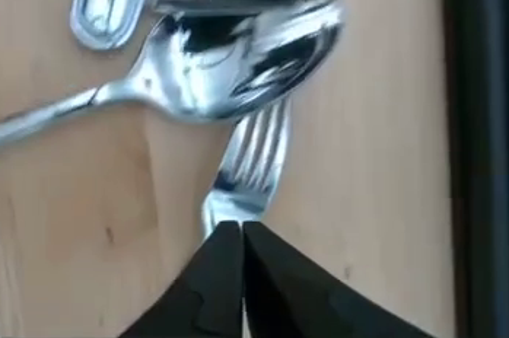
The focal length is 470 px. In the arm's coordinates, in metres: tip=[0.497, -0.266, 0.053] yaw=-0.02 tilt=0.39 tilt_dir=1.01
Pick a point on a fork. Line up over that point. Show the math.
Fork: pixel (250, 165)
Where the gripper would land: (191, 212)
Error right in the picture ≈ 0.019 m
Error up in the picture ≈ 0.016 m
Picture right, in the arm's axes = (cos(yaw), sin(yaw)) = (cos(-0.02), sin(-0.02)) = (1.000, -0.020)
Picture up, in the arm's axes = (-sin(yaw), cos(yaw)) = (0.020, 1.000)
Move = error right * picture right + error up * picture up = 0.019 * (1.000, -0.020) + 0.016 * (0.020, 1.000) = (0.019, 0.016) m
Goal = tip + move = (0.497, -0.266) + (0.019, 0.016) = (0.516, -0.250) m
Distance to move = sqrt(0.019^2 + 0.016^2) = 0.025 m
Lined up already (within 0.02 m)? 0.025 >= 0.02, so no
